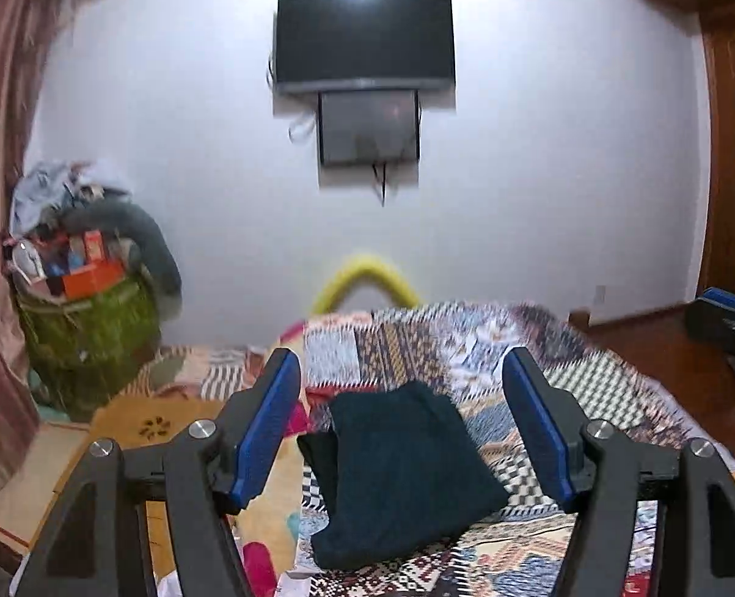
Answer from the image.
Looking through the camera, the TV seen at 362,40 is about 47.6 in away.
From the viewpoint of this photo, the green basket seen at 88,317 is 44.2 in away.
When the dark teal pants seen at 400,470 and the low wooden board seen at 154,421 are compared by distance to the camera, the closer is the dark teal pants.
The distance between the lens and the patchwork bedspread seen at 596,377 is 25.9 in.
